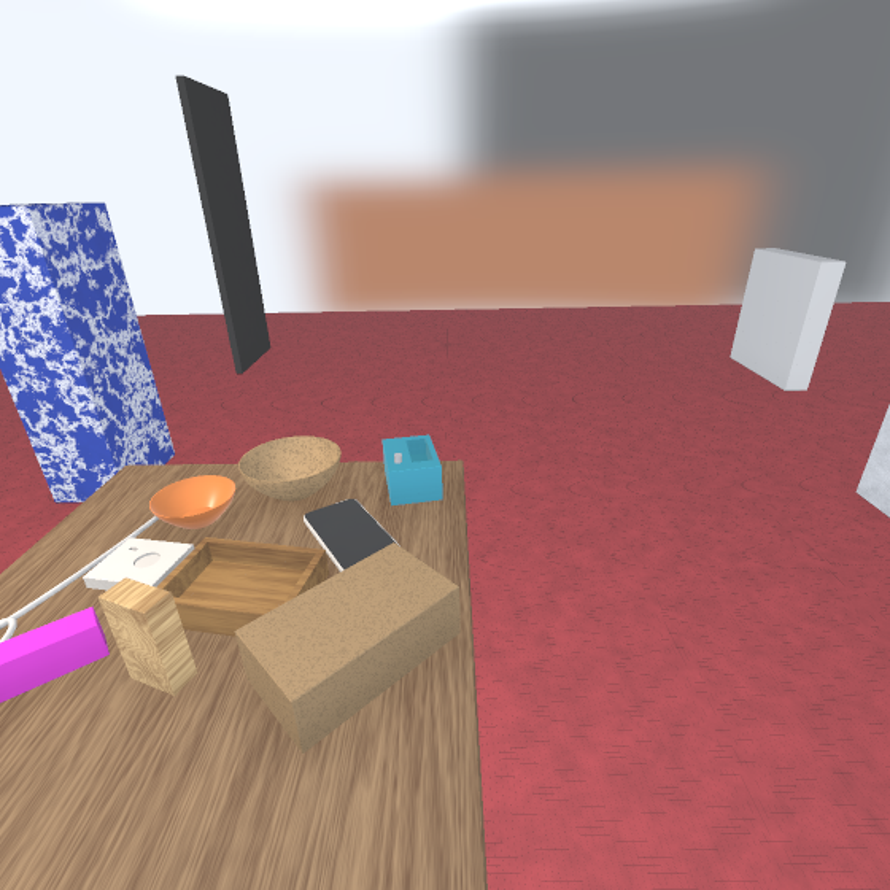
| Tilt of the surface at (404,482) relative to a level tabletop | 90° |
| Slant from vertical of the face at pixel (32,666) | 0° |
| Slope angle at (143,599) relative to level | 1° |
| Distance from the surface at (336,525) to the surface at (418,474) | 12.6 cm |
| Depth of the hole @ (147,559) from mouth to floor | 0.3 cm |
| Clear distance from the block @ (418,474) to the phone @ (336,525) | 3.6 cm |
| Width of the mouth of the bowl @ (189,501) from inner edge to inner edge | 10.1 cm |
